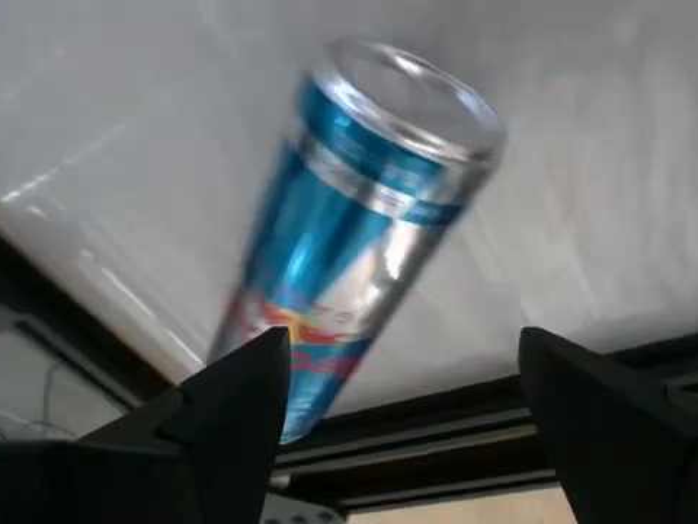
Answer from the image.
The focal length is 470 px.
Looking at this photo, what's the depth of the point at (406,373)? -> approx. 194mm
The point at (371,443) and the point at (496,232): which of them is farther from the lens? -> the point at (371,443)
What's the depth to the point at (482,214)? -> approx. 140mm
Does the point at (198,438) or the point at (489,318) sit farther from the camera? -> the point at (489,318)
